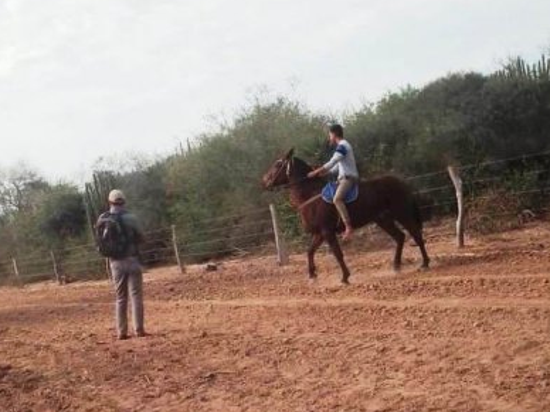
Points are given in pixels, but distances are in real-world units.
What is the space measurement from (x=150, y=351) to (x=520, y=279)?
475 centimetres

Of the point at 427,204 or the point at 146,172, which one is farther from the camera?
the point at 146,172

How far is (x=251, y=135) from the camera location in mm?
23481

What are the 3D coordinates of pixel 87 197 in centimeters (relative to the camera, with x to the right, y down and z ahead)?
(-744, -34, 2819)

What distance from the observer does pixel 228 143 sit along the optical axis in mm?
23924

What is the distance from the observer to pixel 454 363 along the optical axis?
6.02 meters

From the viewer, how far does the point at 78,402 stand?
21.4ft

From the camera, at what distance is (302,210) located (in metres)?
12.3

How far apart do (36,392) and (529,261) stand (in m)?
7.19

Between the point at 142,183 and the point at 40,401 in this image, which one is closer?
the point at 40,401

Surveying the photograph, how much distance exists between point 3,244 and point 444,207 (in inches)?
1102

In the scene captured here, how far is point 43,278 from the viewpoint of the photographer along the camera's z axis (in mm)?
30071

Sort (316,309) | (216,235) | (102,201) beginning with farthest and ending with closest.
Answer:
(102,201) > (216,235) > (316,309)

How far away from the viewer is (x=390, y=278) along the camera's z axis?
11.3m

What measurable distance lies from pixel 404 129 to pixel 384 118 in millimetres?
861

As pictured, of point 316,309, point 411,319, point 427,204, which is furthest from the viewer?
point 427,204

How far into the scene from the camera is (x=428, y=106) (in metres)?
19.2

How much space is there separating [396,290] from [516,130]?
366 inches

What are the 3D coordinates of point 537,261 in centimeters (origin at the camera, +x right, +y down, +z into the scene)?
(380, 80, 1060)

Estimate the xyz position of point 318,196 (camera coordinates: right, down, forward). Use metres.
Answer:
(0.73, -0.17, 12.20)

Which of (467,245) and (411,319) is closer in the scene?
(411,319)

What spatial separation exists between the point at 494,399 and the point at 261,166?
17542 mm

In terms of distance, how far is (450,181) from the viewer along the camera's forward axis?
17093 millimetres
